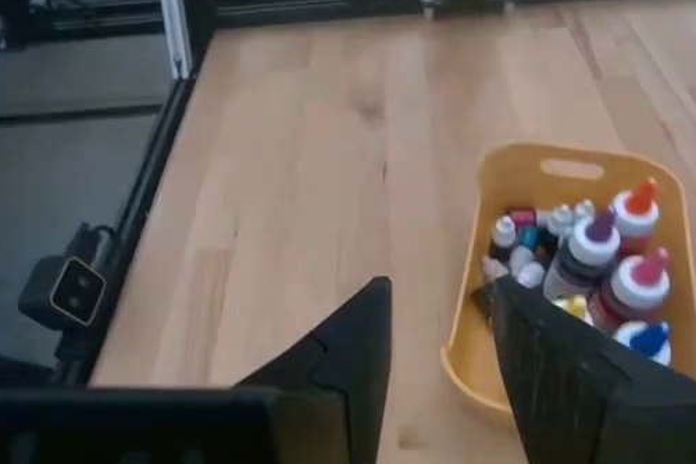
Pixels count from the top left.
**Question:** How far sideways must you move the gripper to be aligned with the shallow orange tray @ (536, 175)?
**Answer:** 10.2 cm right

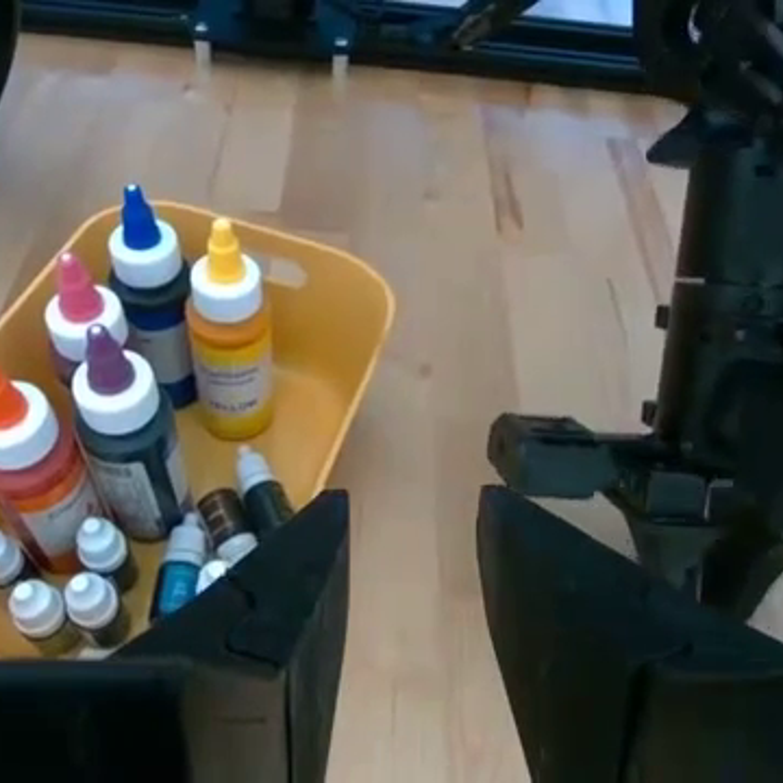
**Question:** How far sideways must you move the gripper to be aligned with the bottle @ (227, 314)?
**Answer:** 6.2 cm left

